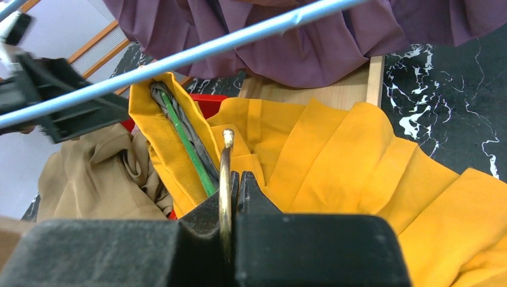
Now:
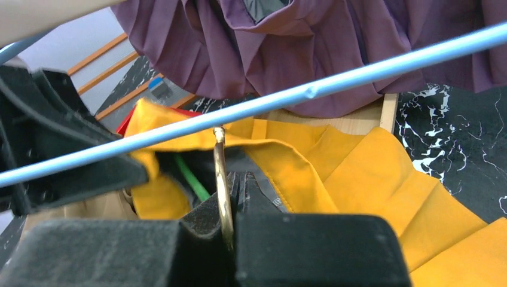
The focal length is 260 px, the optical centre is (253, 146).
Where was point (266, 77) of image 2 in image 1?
[255, 51]
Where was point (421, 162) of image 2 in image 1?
[409, 119]
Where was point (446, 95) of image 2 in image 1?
[429, 54]
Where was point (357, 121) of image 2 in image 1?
[347, 87]
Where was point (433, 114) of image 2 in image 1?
[418, 73]
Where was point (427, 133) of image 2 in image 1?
[413, 91]
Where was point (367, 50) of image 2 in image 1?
[351, 16]
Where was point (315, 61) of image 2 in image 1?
[301, 31]
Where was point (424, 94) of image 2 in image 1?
[409, 55]
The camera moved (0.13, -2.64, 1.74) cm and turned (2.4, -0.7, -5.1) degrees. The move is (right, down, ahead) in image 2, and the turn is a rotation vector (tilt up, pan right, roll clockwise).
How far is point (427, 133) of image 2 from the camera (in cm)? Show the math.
In image 1: (413, 91)
Lens distortion: small
Without the rotation = (413, 91) rotated by (-2.4, 0.7, 5.1) degrees = (420, 116)
Parallax in y = 116 - 133 = -17 px
Pixels from centre = 116 - 146 = -30 px
Depth = (focal length * move down - pixels from centre * move ahead) / parallax = (260 * (-2.64) - (-30) * 1.74) / (-17) = (-686.4 - (-52.2)) / (-17) = -634.2 / (-17) = 37.3 cm
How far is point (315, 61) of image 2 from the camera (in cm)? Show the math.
In image 1: (301, 31)
Lens distortion: small
Without the rotation = (301, 31) rotated by (-2.4, 0.7, 5.1) degrees = (313, 48)
Parallax in y = 48 - 61 = -13 px
Pixels from centre = 48 - 146 = -98 px
Depth = (focal length * move down - pixels from centre * move ahead) / parallax = (260 * (-2.64) - (-98) * 1.74) / (-13) = (-686.4 - (-170.52)) / (-13) = -515.88 / (-13) = 39.7 cm
